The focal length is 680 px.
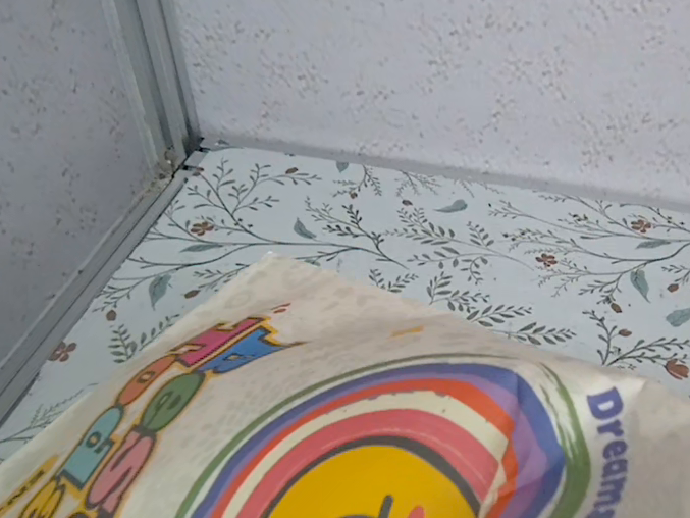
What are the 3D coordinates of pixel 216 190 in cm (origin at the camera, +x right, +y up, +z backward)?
(-9.4, 4.7, -58.8)

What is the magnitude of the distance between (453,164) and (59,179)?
30.7 centimetres

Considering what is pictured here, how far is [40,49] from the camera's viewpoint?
54.6 centimetres

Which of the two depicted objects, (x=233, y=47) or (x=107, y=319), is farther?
(x=233, y=47)

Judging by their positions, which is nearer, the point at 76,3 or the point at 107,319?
the point at 107,319

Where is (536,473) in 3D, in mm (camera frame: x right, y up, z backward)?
(33, -35, -113)

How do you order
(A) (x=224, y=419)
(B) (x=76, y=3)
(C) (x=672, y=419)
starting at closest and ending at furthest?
(C) (x=672, y=419), (A) (x=224, y=419), (B) (x=76, y=3)

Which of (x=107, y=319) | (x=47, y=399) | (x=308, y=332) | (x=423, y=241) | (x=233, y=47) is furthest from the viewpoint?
(x=233, y=47)

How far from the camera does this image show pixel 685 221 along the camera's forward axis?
525 millimetres

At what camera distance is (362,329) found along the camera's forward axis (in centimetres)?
18.5

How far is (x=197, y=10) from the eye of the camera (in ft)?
2.07

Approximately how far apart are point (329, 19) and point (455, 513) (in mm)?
525

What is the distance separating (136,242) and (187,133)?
16.6cm

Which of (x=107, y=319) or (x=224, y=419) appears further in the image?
(x=107, y=319)

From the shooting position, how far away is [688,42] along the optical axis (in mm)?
506

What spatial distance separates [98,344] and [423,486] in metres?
0.38

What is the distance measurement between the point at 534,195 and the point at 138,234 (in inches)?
12.03

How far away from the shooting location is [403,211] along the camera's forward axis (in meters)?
0.56

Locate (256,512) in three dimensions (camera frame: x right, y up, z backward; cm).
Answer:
(-1.6, -4.7, -13.8)

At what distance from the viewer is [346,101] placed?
0.63 metres

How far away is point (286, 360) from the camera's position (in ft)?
0.58

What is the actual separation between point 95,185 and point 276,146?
5.89 inches

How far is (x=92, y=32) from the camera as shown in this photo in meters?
0.60
